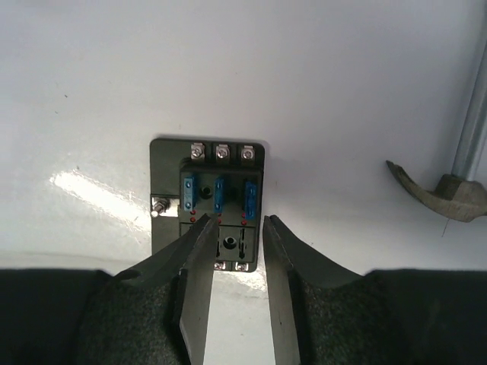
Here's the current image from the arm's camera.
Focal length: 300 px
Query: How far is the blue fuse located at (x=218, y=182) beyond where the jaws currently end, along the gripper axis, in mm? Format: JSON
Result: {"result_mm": 23}
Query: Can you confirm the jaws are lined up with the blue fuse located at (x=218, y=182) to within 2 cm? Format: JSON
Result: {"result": true}
